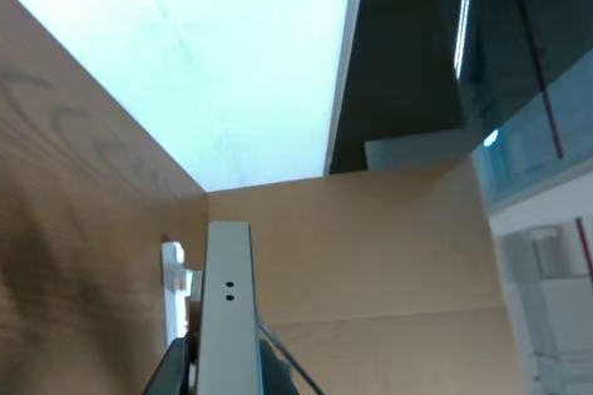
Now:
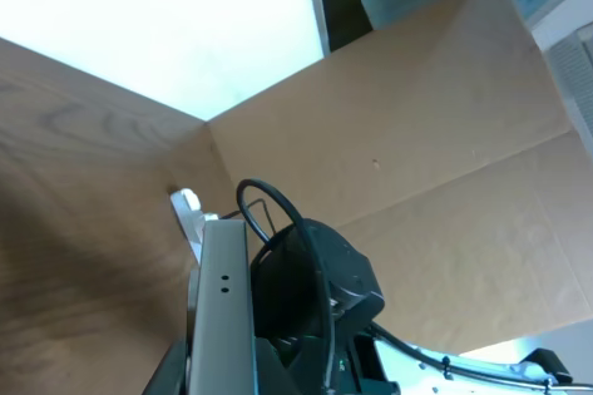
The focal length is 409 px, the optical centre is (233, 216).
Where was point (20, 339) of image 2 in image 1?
[27, 310]
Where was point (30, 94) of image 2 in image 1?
[95, 124]
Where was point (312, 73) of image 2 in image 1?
[308, 186]
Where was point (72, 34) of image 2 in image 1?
[142, 92]
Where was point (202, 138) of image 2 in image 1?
[200, 205]
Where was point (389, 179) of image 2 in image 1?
[345, 297]
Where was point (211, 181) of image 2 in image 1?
[195, 243]
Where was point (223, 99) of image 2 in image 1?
[229, 180]
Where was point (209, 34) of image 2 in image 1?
[242, 128]
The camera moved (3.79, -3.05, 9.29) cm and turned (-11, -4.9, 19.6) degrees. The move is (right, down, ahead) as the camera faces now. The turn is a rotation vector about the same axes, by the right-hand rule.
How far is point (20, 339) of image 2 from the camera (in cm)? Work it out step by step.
Match in image 1: (27, 310)
Lens distortion: small
With the camera's turn undone = (27, 310) rotated by (11, 4.9, -19.6) degrees = (102, 282)
Parallax in x = 102 - 20 = 82 px
Pixels from centre = 102 - 233 = -131 px
Depth = (focal length * move right - pixels from centre * move ahead) / parallax = (409 * 3.79 - (-131) * 9.29) / 82 = (1550.11 - (-1216.99)) / 82 = 2767.1 / 82 = 33.7 cm
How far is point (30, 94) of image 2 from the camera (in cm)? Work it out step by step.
Match in image 1: (95, 124)
Lens distortion: small
With the camera's turn undone = (95, 124) rotated by (11, 4.9, -19.6) degrees = (90, 91)
Parallax in x = 90 - 30 = 60 px
Pixels from centre = 90 - 233 = -143 px
Depth = (focal length * move right - pixels from centre * move ahead) / parallax = (409 * 3.79 - (-143) * 9.29) / 60 = (1550.11 - (-1328.47)) / 60 = 2878.58 / 60 = 48.0 cm
